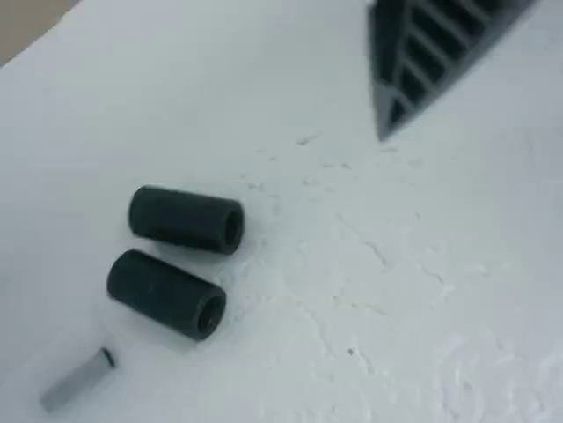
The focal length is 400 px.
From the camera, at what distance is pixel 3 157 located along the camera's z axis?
0.612 feet

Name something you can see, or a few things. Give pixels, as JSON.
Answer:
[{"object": "small grey pin", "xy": [77, 378]}]
